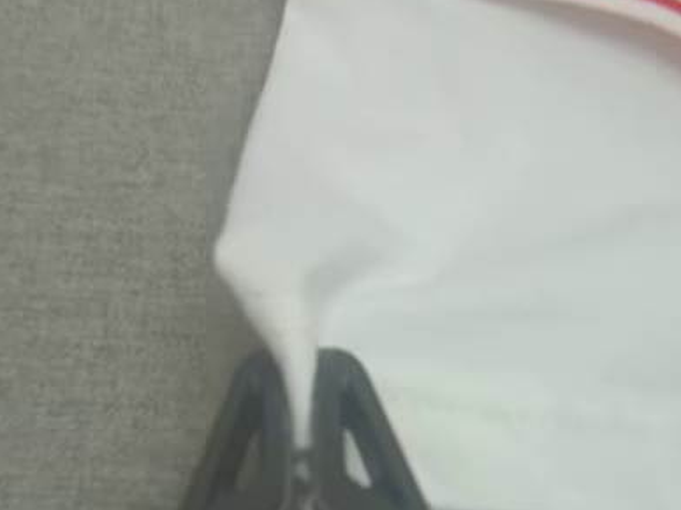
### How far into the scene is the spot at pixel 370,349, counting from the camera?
around 4.6 inches

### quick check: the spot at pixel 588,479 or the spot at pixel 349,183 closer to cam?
the spot at pixel 588,479

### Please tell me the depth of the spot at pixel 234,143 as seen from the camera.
around 5.7 inches

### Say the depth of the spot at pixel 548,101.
around 6.1 inches

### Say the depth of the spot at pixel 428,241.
around 5.2 inches

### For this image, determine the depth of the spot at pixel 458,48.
around 6.3 inches

